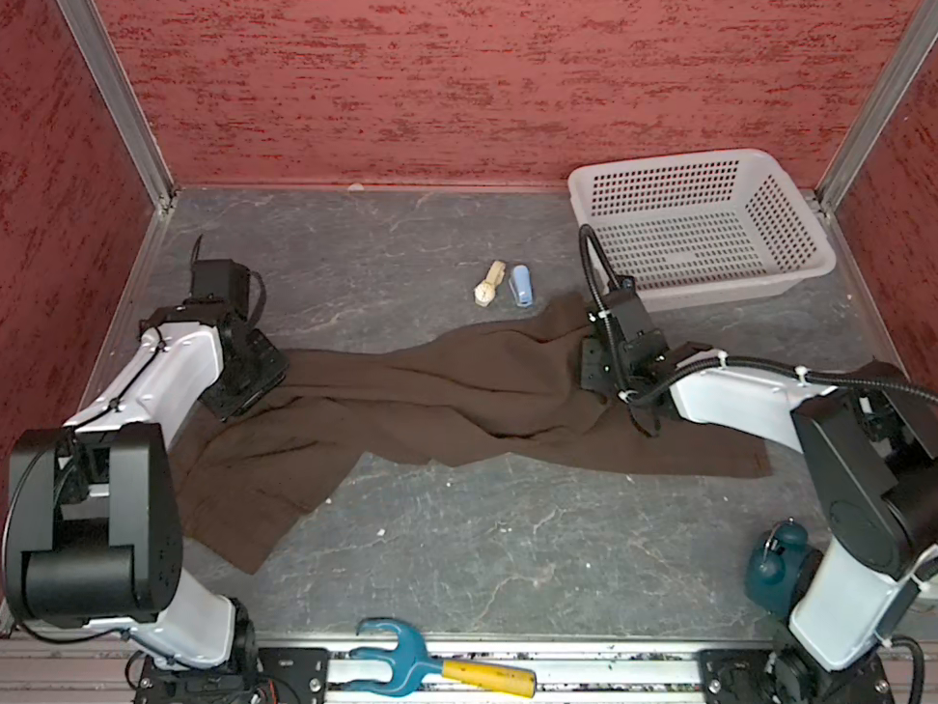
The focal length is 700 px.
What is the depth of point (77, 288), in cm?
102.4
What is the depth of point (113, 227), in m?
1.122
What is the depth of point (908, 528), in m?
0.478
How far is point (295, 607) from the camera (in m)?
0.809
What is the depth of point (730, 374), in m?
0.637
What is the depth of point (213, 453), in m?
0.893
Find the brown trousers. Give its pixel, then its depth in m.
(510, 385), 0.964 m
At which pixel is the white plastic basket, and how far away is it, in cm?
(692, 230), 117.9 cm
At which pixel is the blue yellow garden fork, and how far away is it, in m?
(409, 652), 0.770 m
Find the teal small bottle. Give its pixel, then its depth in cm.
(772, 573), 76.1 cm
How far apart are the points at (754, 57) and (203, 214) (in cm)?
93.2
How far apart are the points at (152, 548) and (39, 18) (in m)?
0.778
